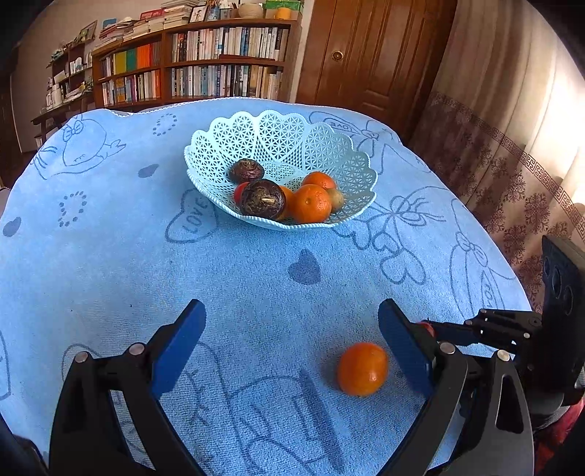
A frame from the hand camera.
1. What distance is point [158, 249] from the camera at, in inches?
7.4 inches
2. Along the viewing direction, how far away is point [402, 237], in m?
0.257 meters
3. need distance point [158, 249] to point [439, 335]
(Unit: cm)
26.7 centimeters
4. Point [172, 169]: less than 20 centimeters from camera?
nope
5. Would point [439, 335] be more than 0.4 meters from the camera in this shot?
nope
